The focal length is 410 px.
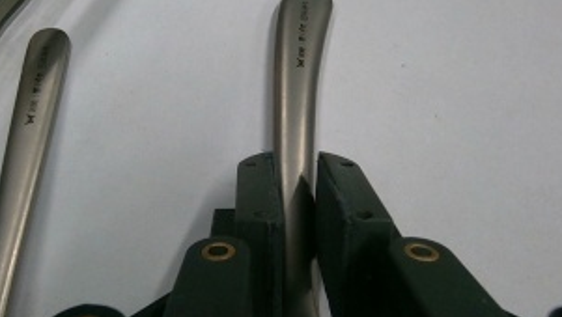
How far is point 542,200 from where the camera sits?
0.123 m

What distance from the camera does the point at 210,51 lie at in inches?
5.34

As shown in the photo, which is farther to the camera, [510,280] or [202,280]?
[510,280]

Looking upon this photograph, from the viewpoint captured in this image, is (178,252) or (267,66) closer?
(178,252)

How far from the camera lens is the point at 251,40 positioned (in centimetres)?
13.9

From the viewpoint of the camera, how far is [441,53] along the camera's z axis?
0.145m

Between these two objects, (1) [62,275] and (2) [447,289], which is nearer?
(2) [447,289]

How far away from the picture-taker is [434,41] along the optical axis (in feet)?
0.481

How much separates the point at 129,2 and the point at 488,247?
14.0cm

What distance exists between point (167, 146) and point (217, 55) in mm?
37

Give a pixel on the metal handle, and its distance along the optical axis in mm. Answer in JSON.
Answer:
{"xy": [297, 97], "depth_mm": 115}

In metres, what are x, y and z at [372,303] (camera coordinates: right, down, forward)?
(0.017, 0.027, 0.076)

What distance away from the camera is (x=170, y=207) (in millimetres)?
111

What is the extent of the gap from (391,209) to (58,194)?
3.67 inches

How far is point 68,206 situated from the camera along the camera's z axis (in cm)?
10.8

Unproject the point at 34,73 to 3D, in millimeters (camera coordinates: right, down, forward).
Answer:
(-76, -26, 120)

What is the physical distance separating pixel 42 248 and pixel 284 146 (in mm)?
69

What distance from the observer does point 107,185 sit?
112 millimetres
